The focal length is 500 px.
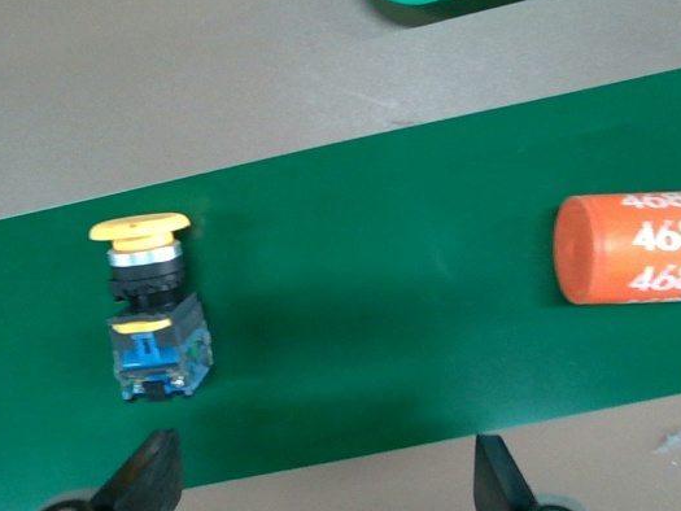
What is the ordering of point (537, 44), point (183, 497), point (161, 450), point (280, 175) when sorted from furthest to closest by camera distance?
point (183, 497)
point (537, 44)
point (280, 175)
point (161, 450)

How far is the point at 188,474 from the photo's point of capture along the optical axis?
0.248 m

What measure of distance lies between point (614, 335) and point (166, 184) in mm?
219

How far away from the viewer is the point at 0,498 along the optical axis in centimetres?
25.6

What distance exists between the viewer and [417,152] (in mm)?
224

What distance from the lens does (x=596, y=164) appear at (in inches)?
8.64

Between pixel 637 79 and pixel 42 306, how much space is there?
0.292 m

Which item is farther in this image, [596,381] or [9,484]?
[9,484]

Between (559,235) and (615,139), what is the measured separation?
0.050 metres

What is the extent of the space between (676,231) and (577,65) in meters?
0.139

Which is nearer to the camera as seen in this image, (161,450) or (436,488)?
(161,450)

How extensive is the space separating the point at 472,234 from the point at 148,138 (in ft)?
0.658

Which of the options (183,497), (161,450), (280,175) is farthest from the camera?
(183,497)

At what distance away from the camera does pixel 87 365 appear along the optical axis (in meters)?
0.246

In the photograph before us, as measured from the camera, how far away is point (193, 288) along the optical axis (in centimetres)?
23.8

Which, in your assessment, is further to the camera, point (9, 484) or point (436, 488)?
point (436, 488)

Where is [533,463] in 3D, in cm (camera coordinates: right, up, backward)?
(12.4, -13.3, -31.1)

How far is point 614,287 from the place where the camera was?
195 mm

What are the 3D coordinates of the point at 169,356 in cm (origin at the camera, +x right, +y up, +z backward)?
(-7.0, -4.1, -20.9)

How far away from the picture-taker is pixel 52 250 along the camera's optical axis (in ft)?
0.789

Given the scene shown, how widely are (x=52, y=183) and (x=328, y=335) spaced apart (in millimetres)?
202

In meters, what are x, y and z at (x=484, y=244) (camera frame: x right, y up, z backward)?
(0.066, 0.005, -0.227)

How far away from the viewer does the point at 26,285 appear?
24.3 centimetres
